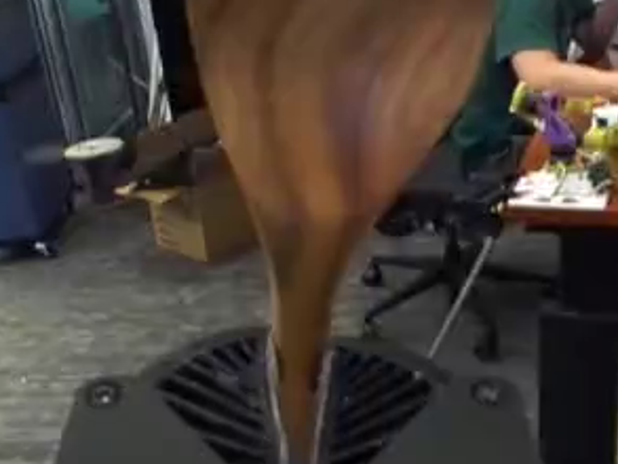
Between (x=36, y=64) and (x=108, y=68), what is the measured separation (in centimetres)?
82.0

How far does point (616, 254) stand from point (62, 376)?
1784 millimetres

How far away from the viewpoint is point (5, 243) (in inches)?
133.15

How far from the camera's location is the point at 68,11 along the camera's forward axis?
13.230ft

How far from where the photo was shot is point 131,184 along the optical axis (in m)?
3.12

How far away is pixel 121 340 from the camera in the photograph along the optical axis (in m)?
2.63

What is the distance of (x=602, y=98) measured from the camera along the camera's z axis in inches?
66.99

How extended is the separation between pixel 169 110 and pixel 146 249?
787mm

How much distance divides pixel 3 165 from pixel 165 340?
121.5 centimetres

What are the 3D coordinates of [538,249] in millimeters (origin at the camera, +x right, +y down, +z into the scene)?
(849, 68, 2880)

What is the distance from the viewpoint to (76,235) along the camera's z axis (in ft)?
11.87

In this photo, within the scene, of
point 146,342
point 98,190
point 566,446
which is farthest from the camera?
point 98,190

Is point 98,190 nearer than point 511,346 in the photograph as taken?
No

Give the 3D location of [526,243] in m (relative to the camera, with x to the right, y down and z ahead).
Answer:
(0.816, 0.046, 2.930)

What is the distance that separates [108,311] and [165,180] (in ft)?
1.94

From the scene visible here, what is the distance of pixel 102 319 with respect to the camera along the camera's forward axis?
2.79 meters

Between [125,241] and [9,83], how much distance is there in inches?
32.61

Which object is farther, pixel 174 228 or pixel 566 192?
pixel 174 228

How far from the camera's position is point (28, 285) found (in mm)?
3133

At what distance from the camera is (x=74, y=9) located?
13.384 feet

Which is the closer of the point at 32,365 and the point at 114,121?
the point at 32,365

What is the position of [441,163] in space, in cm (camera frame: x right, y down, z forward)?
(38.9, -20.0, 229.3)

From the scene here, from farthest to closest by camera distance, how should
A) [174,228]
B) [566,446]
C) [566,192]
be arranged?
[174,228] > [566,446] > [566,192]
